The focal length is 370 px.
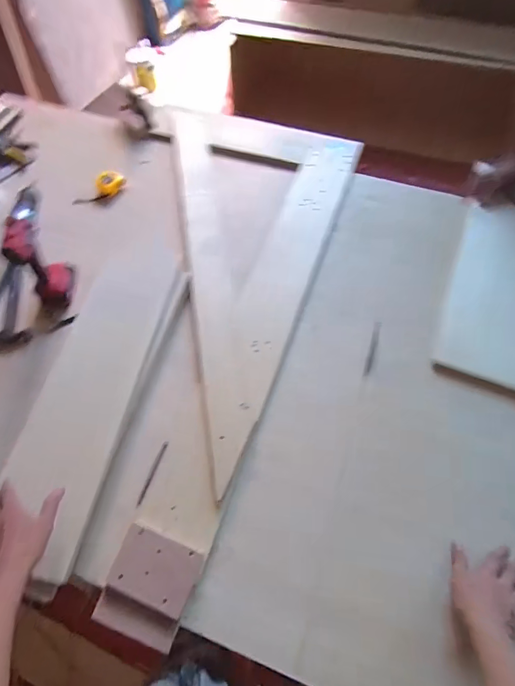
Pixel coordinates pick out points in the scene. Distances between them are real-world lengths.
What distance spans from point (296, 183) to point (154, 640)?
3.588 feet

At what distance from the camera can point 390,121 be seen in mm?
1749

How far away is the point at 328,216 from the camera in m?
1.033

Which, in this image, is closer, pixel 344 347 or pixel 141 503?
pixel 141 503

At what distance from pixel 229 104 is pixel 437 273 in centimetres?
196.5

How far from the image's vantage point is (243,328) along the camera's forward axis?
86.9 cm

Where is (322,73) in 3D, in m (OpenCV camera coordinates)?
(0.316, -1.315, 1.821)

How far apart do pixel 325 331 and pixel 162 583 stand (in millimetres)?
588

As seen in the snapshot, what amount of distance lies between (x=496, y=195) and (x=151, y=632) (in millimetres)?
1309

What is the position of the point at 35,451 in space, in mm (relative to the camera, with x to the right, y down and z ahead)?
(-427, 209, 717)

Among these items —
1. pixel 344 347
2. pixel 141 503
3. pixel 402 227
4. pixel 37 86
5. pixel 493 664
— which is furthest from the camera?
pixel 37 86

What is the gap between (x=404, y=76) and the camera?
62.92 inches

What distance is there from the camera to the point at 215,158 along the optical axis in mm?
1120

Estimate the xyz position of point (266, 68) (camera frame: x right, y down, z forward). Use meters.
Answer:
(0.045, -1.423, 1.934)

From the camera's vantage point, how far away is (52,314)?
89.9 cm

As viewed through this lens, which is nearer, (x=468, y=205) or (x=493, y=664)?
(x=493, y=664)

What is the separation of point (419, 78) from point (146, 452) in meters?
1.789

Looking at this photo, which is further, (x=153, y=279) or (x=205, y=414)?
(x=153, y=279)

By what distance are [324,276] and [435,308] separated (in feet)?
0.889

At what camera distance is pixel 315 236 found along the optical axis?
998mm

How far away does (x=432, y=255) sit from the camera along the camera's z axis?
3.004 ft

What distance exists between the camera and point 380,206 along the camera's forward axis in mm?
1032

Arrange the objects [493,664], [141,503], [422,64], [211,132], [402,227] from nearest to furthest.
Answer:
1. [493,664]
2. [141,503]
3. [402,227]
4. [211,132]
5. [422,64]
